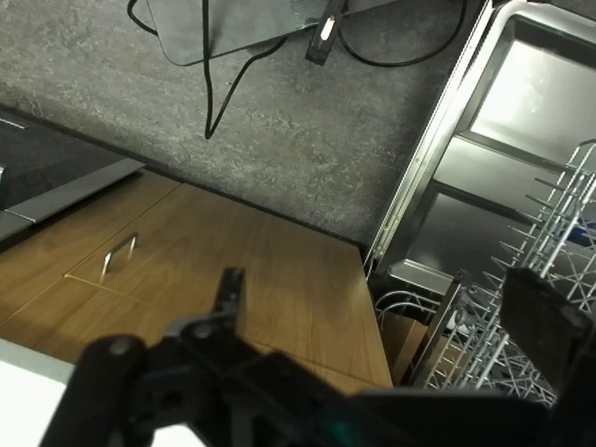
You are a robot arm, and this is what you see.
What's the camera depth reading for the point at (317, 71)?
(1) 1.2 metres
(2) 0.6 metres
1
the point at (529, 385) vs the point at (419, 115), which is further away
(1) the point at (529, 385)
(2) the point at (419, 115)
2
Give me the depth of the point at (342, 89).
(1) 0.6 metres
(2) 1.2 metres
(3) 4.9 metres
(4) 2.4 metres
2
